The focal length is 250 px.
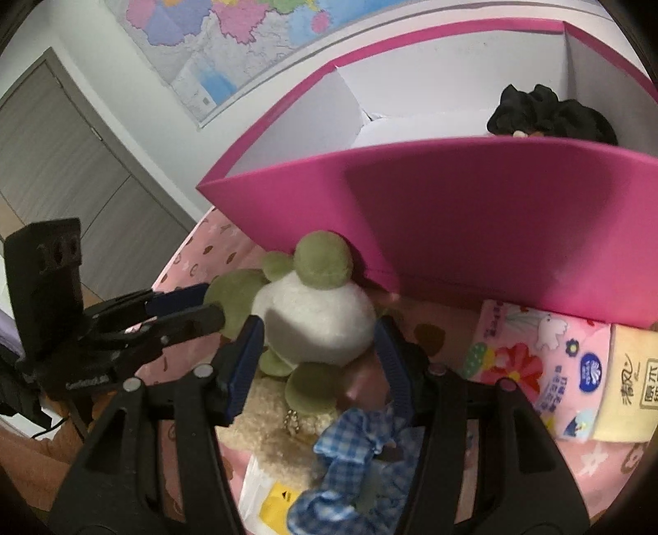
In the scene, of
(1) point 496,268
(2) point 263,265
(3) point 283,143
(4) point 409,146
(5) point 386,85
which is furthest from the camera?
(5) point 386,85

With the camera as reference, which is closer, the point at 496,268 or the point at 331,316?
the point at 496,268

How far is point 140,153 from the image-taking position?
101.7 centimetres

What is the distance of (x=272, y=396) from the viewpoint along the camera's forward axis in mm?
121

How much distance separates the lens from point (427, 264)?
103mm

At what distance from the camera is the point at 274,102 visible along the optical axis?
40.8 centimetres

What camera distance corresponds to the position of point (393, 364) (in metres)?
0.09

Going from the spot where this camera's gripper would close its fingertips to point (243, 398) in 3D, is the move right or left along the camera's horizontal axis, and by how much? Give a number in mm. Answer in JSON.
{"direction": "left", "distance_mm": 28}

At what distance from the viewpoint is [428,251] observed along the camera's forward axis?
9.4 cm

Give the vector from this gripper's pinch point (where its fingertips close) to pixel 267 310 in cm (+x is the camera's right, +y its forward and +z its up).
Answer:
(-2.9, 0.1, 0.9)

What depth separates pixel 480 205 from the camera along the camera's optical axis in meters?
0.06

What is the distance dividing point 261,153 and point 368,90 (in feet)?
0.58

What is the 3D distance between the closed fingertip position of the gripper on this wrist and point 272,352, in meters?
0.04

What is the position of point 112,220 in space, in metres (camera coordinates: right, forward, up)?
(-1.086, 0.985, 0.197)

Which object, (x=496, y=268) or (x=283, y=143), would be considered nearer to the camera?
(x=496, y=268)

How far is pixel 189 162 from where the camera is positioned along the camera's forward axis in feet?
2.77

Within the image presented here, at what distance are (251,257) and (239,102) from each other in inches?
15.29

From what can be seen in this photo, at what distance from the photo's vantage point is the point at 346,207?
0.321 feet

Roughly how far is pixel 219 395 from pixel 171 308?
13.2 cm

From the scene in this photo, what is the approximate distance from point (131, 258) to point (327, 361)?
1402 millimetres

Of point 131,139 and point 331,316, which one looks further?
point 131,139

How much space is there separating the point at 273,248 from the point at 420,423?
0.16m

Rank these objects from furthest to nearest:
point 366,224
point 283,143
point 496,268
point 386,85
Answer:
point 386,85, point 283,143, point 366,224, point 496,268

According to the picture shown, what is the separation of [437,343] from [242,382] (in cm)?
10.0

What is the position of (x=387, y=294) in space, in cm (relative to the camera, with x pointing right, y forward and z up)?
(4.4, 15.7, -2.3)

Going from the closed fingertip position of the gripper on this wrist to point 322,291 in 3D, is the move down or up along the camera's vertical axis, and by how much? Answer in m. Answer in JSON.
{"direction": "up", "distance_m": 0.021}

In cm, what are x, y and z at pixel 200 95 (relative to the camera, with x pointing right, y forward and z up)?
(-29.3, 47.7, 39.9)
